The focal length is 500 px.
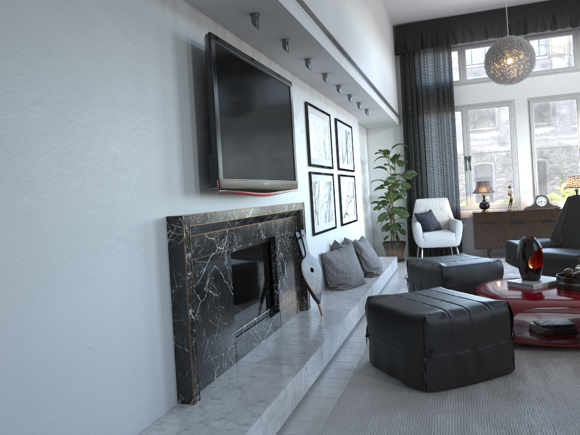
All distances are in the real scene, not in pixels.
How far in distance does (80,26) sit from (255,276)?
170cm

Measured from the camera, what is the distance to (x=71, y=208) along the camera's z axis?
5.08 ft

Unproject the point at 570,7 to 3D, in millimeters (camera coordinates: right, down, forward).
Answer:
(3569, -2420, 6383)

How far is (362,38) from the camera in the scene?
4.59 m

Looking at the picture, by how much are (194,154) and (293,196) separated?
4.69ft

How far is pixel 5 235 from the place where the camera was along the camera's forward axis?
4.33 feet

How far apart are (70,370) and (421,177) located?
617cm

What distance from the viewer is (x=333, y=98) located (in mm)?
4881

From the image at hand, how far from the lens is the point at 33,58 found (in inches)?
56.7

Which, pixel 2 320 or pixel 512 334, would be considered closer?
pixel 2 320

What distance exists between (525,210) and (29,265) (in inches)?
242

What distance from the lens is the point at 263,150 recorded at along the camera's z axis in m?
2.79

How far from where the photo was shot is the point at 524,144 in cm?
674

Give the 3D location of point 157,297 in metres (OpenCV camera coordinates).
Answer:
(-0.52, 0.39, 1.96)

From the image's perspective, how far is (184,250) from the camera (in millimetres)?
2021

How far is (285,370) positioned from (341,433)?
1.40 ft

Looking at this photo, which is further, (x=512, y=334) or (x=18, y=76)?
(x=512, y=334)

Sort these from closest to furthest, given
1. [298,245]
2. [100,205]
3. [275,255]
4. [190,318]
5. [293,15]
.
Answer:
[100,205] → [190,318] → [293,15] → [275,255] → [298,245]

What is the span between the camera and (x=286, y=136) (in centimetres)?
319

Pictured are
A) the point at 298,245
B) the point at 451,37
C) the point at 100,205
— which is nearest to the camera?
the point at 100,205

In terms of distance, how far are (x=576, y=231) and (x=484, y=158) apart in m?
2.52

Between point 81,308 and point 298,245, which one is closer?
point 81,308

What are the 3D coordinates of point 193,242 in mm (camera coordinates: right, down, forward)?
(-417, 195, 2181)
